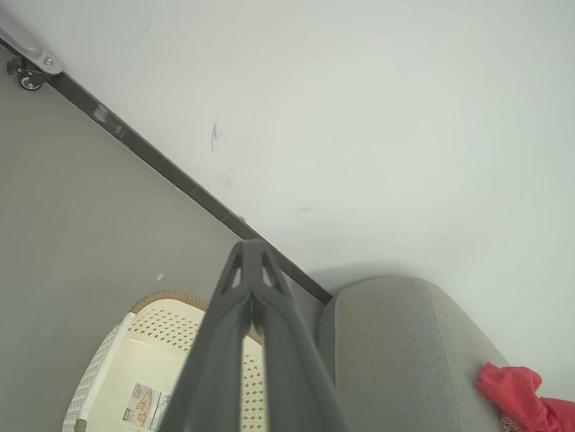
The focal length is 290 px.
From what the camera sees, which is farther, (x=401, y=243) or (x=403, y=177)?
(x=401, y=243)

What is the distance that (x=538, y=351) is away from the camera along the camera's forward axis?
915 millimetres

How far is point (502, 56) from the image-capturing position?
0.436 m

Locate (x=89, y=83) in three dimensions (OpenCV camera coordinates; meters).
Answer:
(-0.390, -0.263, 0.527)

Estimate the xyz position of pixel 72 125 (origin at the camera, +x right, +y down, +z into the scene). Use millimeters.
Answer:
(-425, -179, 528)

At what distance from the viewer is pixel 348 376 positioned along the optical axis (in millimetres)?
610

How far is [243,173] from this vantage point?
63.4 centimetres

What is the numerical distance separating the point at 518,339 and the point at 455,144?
0.692 meters

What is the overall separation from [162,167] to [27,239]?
305mm

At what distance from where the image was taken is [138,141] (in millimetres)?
603

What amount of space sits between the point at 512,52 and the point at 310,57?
0.944 ft

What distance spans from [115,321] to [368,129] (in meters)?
0.535

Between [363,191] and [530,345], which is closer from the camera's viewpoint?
[363,191]

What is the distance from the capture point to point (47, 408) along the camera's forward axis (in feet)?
1.089

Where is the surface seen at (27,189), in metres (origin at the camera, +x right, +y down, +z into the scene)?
(-0.418, -0.042, 0.419)

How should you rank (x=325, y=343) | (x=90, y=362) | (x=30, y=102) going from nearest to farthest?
(x=90, y=362), (x=30, y=102), (x=325, y=343)

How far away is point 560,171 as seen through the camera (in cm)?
54.1

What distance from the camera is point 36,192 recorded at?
0.427 m

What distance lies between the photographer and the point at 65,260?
1.381ft

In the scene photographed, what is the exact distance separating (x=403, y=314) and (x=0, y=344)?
67.3 cm

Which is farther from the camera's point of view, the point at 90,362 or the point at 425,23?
the point at 425,23

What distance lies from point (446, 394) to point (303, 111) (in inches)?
21.08

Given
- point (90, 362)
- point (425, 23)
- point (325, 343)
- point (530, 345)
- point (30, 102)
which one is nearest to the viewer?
point (90, 362)
